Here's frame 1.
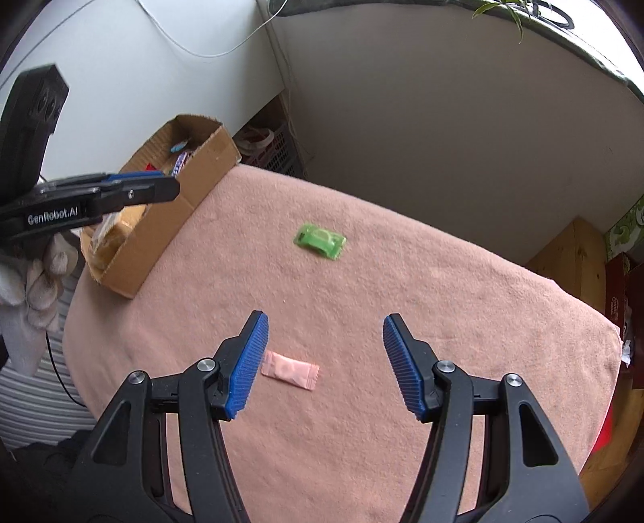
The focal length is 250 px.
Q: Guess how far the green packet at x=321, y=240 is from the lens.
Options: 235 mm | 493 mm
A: 235 mm
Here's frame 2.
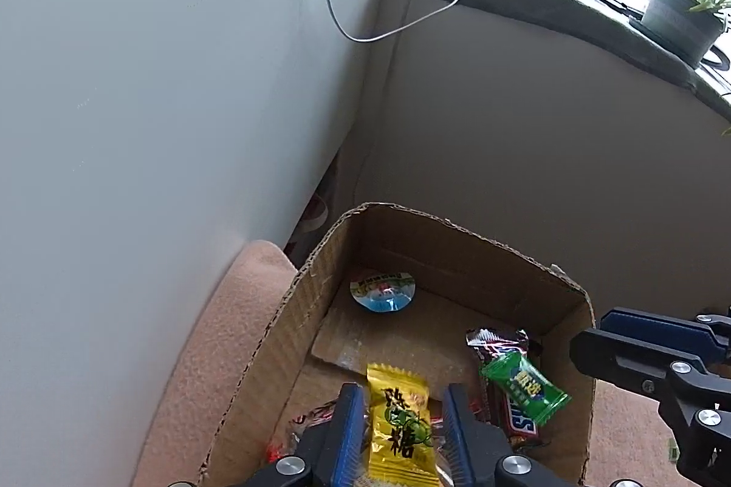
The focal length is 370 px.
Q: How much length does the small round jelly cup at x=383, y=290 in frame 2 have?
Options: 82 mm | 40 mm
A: 40 mm
